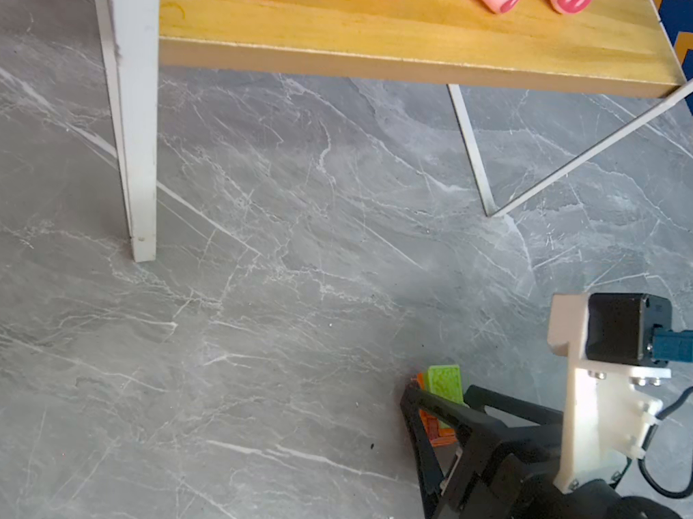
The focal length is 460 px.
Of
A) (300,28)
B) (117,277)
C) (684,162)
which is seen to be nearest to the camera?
(300,28)

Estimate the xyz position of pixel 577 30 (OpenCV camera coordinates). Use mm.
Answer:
(116, -107, 239)

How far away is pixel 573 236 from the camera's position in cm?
43.9

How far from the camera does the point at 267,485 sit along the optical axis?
0.856 ft

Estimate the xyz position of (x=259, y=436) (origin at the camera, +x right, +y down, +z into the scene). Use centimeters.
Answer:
(-5.3, 9.9, 26.8)

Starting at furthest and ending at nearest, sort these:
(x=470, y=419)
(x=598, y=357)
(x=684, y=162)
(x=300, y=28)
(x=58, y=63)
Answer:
(x=684, y=162) → (x=58, y=63) → (x=470, y=419) → (x=598, y=357) → (x=300, y=28)

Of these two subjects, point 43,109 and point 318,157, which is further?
point 318,157

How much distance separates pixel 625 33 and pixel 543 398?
0.242 m

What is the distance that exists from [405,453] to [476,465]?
0.088 meters

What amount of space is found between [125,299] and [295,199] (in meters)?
0.128

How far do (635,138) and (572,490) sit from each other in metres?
0.460

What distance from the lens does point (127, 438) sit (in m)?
0.241

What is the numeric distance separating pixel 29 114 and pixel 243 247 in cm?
14.3

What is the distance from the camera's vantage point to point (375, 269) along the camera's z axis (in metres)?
0.339

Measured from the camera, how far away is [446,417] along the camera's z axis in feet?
0.826

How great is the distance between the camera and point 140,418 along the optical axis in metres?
0.247

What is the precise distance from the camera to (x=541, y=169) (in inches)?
17.80

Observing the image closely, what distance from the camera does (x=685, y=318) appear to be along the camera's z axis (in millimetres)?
468

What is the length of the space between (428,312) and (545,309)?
120mm

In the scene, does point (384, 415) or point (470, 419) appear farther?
point (384, 415)

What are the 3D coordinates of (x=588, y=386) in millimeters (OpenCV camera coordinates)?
(115, 57, 216)

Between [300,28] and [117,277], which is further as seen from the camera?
[117,277]

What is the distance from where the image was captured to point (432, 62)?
0.188 meters
